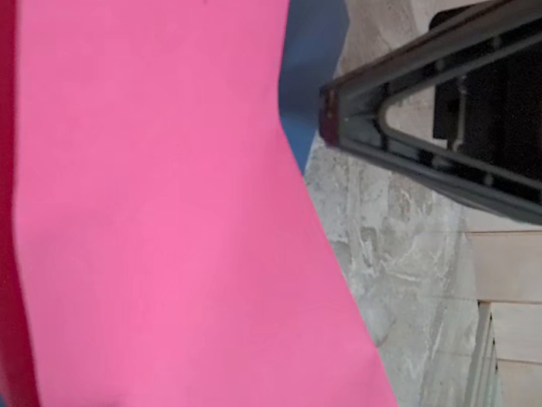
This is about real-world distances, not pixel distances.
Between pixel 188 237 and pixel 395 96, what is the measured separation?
0.252 feet

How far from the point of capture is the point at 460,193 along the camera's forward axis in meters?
0.170

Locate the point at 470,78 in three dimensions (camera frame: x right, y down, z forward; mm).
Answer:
(58, -37, 176)

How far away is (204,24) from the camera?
9.9 cm

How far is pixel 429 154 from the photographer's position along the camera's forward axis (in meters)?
0.162

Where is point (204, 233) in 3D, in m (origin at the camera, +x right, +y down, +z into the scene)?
(-0.015, 0.006, 0.113)

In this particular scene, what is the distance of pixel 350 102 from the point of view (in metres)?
0.147

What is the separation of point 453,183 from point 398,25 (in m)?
0.189

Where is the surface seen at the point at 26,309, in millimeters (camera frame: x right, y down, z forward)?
(-39, 16, 75)

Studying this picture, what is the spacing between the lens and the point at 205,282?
0.115m

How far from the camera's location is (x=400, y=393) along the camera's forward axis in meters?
0.288

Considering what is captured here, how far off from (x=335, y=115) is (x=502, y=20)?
0.163 ft

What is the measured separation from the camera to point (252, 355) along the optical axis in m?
0.133

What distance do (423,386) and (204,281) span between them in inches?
10.06

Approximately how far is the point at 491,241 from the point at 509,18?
0.512 m

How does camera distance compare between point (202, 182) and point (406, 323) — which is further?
point (406, 323)

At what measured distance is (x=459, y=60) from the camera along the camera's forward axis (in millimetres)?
160

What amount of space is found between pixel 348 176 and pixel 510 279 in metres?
0.471

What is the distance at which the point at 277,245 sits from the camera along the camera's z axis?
149mm
